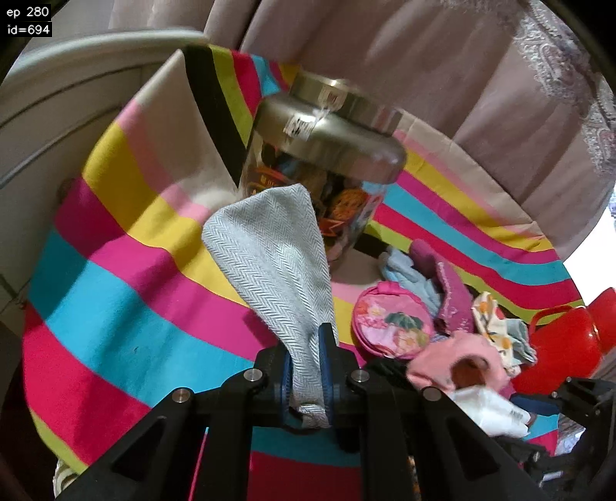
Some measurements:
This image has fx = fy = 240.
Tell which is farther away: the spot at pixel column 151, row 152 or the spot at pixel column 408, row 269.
The spot at pixel column 408, row 269
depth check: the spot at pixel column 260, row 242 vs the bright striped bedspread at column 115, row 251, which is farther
The bright striped bedspread at column 115, row 251
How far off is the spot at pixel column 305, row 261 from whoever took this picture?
Approximately 5.0 inches
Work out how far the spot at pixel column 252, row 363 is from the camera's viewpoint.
Approximately 6.4 inches
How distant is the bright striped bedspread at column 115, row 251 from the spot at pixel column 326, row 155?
Approximately 6.9 inches
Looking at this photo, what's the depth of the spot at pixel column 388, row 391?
Approximately 2.6 inches
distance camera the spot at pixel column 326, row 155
Approximately 5.7 inches
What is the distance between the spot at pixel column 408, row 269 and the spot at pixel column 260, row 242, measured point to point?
Approximately 7.3 inches
